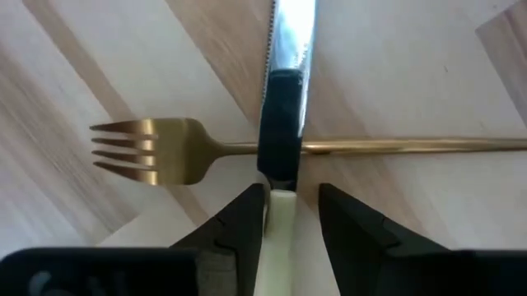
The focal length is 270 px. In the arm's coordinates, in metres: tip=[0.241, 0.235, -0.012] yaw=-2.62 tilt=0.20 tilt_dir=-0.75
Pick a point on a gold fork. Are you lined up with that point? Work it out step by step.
Gold fork: pixel (152, 152)
Spot straight below the gripper: (293, 194)
Offset right in the picture: about -0.050 m
Offset up in the picture: about 0.019 m
Picture right, in the arm's axes = (cos(yaw), sin(yaw)) = (cos(-2.62), sin(-2.62)) = (-0.867, -0.498)
Picture up, in the arm's axes = (-sin(yaw), cos(yaw)) = (0.498, -0.867)
Move = offset right * picture right + offset up * picture up = -0.050 * (-0.867, -0.498) + 0.019 * (0.498, -0.867) = (0.053, 0.008) m
Target = tip + move = (0.241, 0.235) + (0.053, 0.008) = (0.294, 0.243) m
Distance to move = sqrt(0.053^2 + 0.008^2) = 0.054 m
Lined up (within 0.02 m)? 0.054 >= 0.02, so no
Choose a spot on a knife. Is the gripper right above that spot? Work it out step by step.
Knife: pixel (293, 49)
Spot straight below the gripper: (293, 194)
Offset right in the picture: about -0.001 m
Offset up in the picture: about 0.054 m
Picture right, in the arm's axes = (cos(yaw), sin(yaw)) = (cos(-2.62), sin(-2.62)) = (-0.867, -0.498)
Picture up, in the arm's axes = (-sin(yaw), cos(yaw)) = (0.498, -0.867)
Move = offset right * picture right + offset up * picture up = -0.001 * (-0.867, -0.498) + 0.054 * (0.498, -0.867) = (0.028, -0.046) m
Target = tip + move = (0.241, 0.235) + (0.028, -0.046) = (0.269, 0.189) m
Distance to move = sqrt(0.028^2 + (-0.046)^2) = 0.054 m
Lined up (within 0.02 m)? 0.054 >= 0.02, so no
